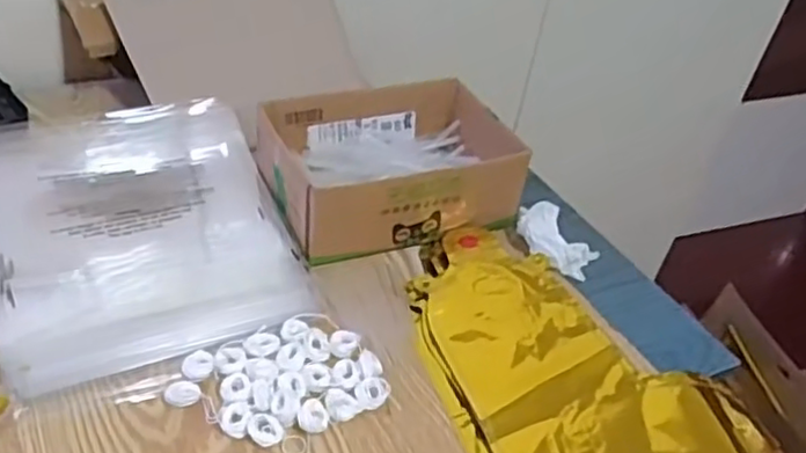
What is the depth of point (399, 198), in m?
0.590
